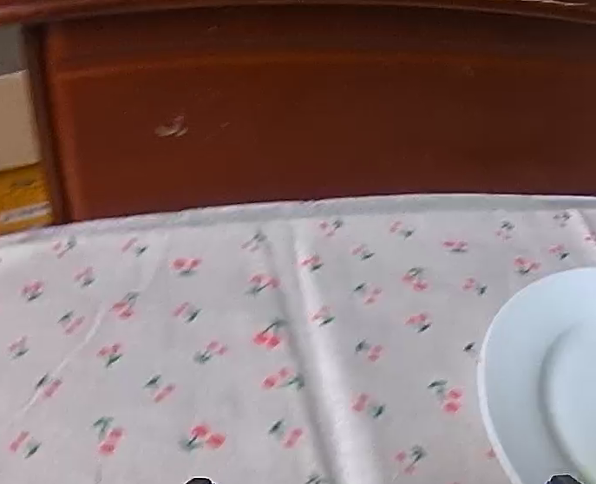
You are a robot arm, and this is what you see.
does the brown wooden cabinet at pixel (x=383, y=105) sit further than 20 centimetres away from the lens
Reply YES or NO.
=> YES.
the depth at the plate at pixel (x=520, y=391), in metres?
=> 0.274
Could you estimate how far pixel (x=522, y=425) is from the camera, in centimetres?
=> 25.8
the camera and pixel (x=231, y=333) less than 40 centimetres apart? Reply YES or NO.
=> YES.
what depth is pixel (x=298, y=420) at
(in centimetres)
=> 27.0
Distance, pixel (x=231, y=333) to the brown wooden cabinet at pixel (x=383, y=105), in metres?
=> 0.146
